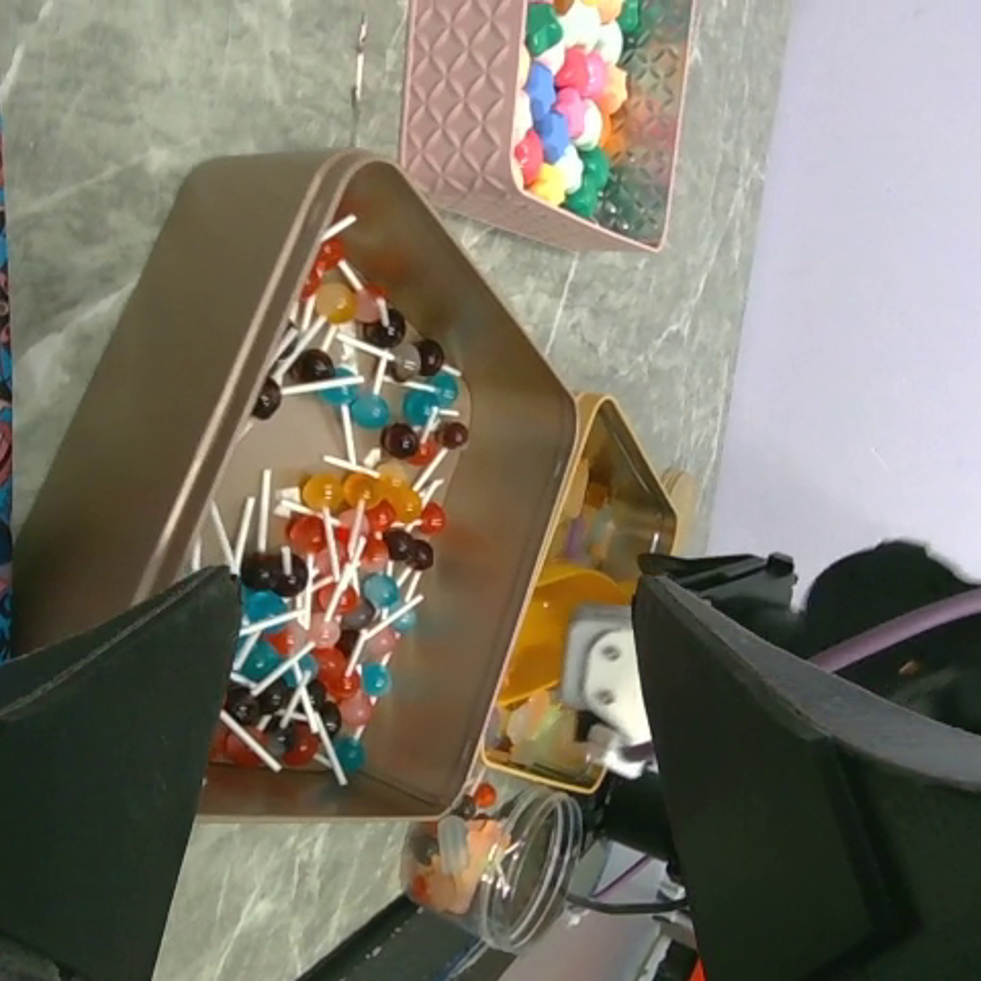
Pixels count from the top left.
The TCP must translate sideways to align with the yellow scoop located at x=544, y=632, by 5 cm to the right.
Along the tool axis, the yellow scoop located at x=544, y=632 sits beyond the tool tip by 14 cm.
